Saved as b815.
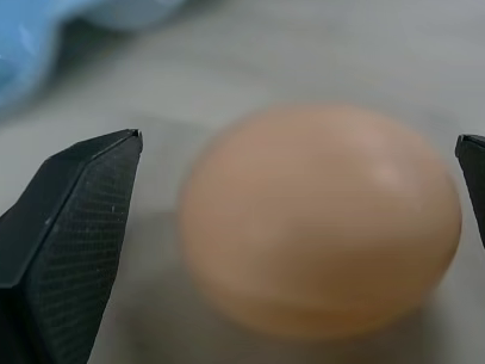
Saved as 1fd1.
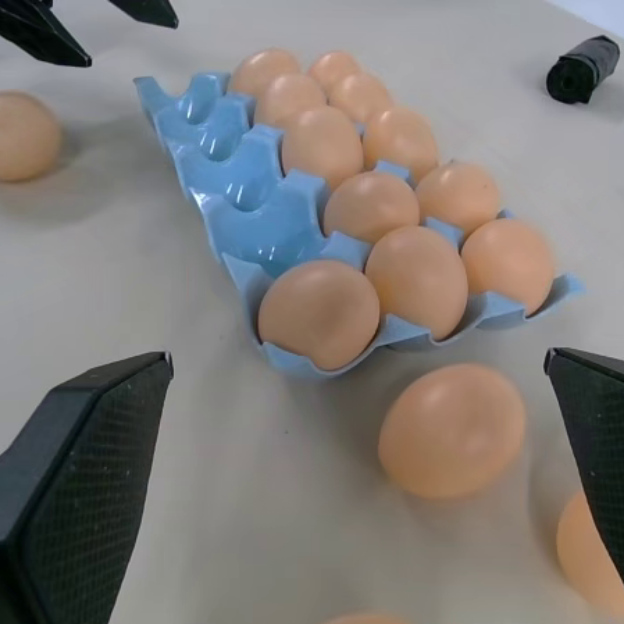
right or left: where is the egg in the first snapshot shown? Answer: Right.
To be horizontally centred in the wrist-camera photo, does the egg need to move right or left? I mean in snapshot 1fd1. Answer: Left.
